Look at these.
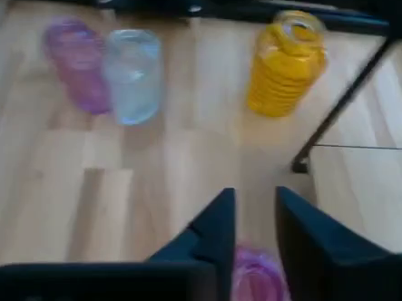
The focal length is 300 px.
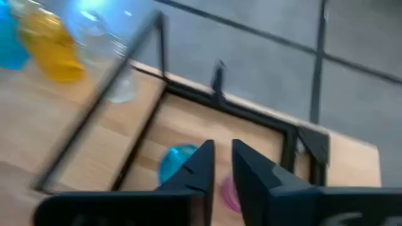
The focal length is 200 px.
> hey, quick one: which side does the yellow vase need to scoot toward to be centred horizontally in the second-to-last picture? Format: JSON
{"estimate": "left"}
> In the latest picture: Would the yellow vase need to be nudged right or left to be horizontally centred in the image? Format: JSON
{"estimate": "right"}
